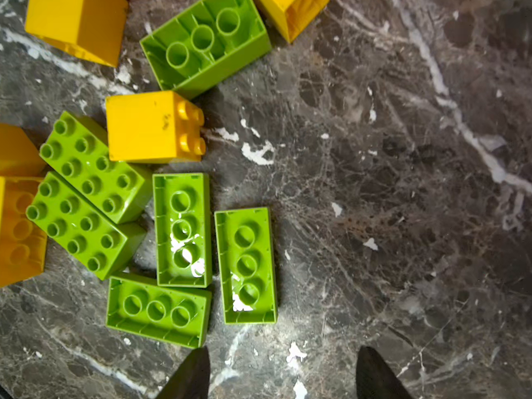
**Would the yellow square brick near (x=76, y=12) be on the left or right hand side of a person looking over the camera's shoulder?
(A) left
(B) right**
A

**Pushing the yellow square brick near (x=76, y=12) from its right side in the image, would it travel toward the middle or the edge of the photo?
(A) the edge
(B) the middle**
A

